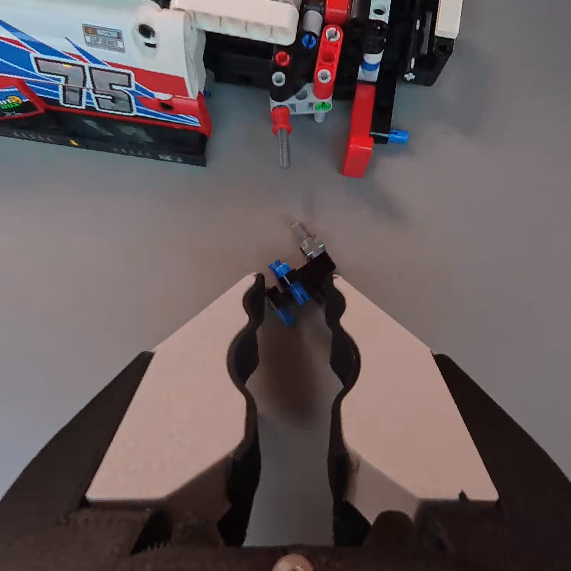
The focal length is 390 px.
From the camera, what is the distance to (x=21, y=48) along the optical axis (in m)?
0.14

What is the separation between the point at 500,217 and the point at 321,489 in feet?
0.43

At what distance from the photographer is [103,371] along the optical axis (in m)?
0.15

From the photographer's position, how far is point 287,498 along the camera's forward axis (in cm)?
14.3

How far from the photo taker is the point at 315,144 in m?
0.17

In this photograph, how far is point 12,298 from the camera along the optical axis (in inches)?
6.25

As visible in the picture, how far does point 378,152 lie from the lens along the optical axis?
0.17 m

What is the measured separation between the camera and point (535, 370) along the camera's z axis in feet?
0.49

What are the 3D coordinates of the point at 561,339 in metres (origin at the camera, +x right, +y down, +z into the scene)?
(0.112, 0.023, 0.151)

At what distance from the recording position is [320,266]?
151mm

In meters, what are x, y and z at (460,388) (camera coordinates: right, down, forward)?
(0.039, 0.023, 0.083)

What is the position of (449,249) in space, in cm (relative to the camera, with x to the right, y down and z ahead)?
(6.8, -1.4, 15.9)

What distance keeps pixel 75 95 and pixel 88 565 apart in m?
0.16

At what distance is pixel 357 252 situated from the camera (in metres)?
0.16
